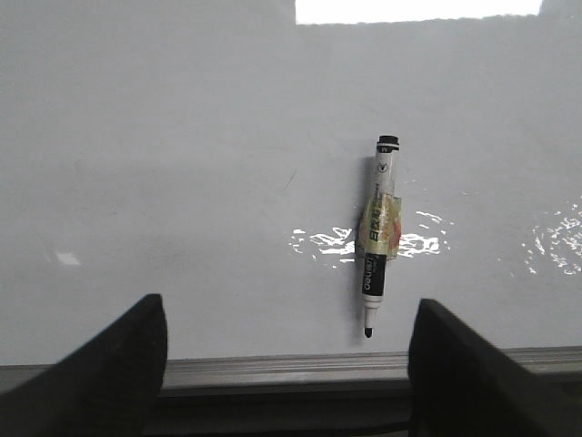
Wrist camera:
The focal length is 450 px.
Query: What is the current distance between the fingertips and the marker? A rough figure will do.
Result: Around 192 mm
